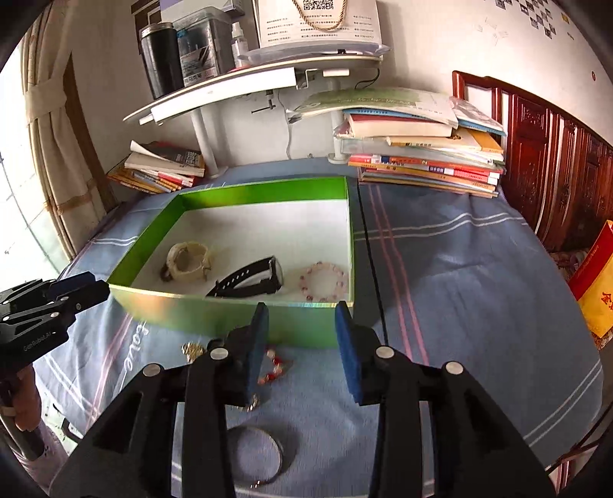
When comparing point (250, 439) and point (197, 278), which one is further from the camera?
point (197, 278)

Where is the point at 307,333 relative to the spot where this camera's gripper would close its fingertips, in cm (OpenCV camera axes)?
(0.3, 3.4, 6.0)

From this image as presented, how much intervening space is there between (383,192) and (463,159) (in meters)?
0.162

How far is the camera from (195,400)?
0.170 feet

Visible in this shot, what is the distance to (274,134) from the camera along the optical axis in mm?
581

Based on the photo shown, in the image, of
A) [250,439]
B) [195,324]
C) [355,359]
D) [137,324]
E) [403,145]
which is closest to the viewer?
[355,359]

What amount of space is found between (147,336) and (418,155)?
0.476 m

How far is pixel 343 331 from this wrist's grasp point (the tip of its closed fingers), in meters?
0.038

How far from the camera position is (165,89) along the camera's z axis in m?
0.296

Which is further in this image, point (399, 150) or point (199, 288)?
point (399, 150)

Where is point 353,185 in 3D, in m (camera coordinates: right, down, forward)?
(0.091, -0.115, 0.411)

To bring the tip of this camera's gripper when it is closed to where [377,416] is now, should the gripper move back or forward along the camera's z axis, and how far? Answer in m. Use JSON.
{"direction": "forward", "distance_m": 0.020}

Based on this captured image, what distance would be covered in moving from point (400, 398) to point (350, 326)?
0.041 meters

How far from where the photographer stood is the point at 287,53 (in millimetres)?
266

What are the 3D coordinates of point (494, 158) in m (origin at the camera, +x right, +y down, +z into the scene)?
(0.337, -0.159, 0.289)

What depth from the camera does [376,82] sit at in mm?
464

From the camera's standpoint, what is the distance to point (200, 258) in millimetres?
320

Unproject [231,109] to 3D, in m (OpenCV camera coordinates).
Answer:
(-0.193, -0.376, 0.535)

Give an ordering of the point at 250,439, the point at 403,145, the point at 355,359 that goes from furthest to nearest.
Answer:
the point at 403,145, the point at 250,439, the point at 355,359

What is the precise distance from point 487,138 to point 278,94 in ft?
1.589

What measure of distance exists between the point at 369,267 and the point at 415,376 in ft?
0.716

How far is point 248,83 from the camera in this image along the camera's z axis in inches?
10.20

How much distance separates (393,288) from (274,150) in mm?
519

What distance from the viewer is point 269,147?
608mm

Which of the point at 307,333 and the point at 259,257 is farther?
the point at 259,257

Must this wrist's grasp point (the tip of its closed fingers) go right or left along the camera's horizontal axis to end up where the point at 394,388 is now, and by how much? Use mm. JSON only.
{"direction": "right", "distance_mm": 26}

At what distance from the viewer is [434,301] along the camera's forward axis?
0.223m
